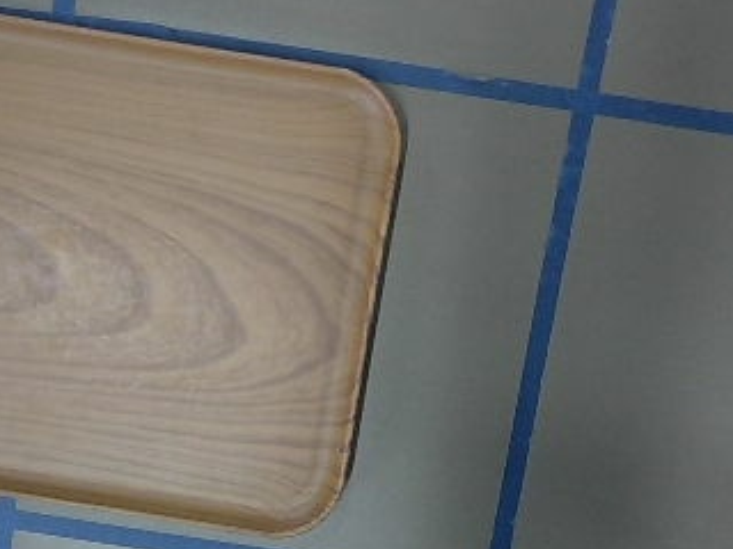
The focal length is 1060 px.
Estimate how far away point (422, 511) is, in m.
0.520
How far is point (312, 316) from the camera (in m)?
0.506
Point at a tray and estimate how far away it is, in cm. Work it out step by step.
Pixel: (60, 261)
Edges: (4, 488), (78, 29)
Span in the image = √((78 - 4)² + (488 - 29)²) = 465 px
True span ≈ 22.4 cm
Depth = focal length × true span / span in the image = 1060 × 22.4 / 465 = 51.1 cm
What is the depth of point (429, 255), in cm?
50.2
